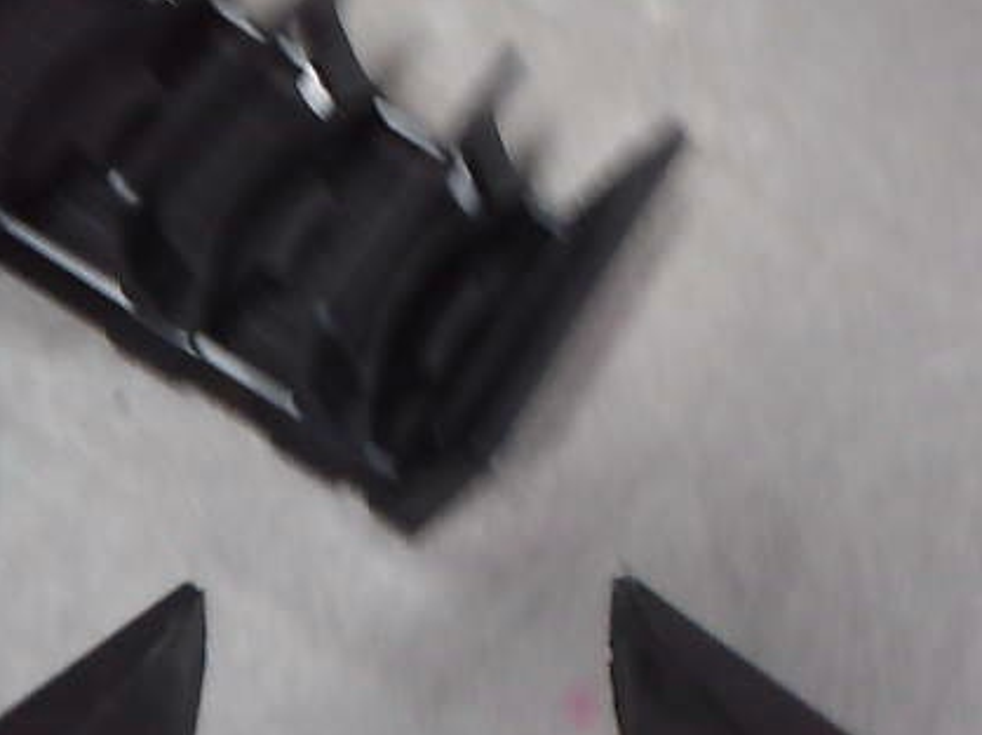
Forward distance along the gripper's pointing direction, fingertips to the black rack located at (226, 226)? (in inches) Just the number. 7.4
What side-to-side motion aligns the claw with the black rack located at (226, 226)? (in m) left by 0.051
